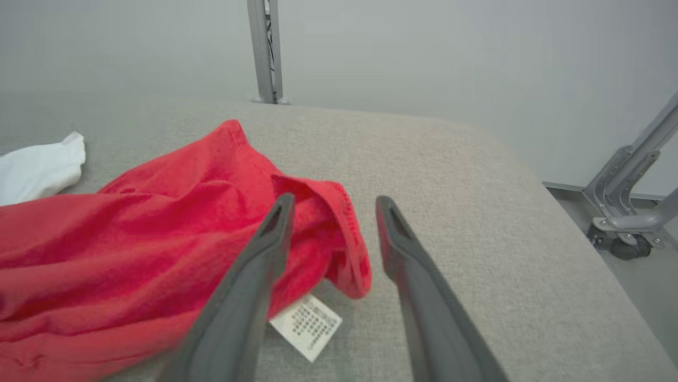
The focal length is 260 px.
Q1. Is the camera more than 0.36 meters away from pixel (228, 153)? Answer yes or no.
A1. No

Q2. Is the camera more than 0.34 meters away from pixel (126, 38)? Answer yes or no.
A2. Yes

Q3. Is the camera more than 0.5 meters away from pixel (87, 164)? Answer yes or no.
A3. No

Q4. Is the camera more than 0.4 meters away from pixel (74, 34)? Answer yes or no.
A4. Yes

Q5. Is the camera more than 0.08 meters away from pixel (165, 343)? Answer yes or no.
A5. Yes

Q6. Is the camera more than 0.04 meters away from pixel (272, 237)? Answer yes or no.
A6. Yes

